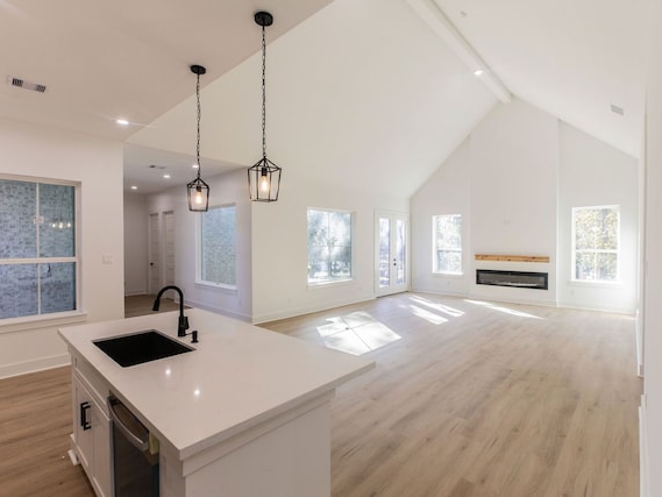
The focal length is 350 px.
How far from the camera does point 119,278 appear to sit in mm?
4394

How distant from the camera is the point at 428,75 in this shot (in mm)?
5680

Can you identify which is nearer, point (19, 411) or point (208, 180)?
point (19, 411)

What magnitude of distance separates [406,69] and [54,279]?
218 inches

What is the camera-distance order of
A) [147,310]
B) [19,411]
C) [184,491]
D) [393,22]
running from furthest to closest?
[147,310]
[393,22]
[19,411]
[184,491]

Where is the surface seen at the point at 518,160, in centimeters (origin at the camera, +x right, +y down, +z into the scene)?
(415, -196, 779)

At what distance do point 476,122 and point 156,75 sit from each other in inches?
296

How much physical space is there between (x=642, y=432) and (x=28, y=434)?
442cm

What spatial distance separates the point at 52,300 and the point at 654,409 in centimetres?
530

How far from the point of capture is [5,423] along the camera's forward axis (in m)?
2.74

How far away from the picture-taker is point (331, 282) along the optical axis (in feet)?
23.9

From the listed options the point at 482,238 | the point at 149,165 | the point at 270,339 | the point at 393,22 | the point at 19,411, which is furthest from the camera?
the point at 482,238

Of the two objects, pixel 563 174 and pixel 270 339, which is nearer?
pixel 270 339

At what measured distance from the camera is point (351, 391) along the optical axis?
3.31m

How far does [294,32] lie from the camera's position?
3.91 m

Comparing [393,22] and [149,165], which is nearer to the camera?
[393,22]

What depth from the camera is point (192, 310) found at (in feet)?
9.22

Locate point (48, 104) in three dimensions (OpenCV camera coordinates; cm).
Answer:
(-254, -129, 307)

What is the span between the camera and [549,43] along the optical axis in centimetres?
352

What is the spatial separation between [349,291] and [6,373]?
18.3 ft

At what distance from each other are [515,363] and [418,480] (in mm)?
2562

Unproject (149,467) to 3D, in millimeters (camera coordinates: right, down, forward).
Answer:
(-672, 809, 1272)

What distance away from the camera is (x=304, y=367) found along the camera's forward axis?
163cm
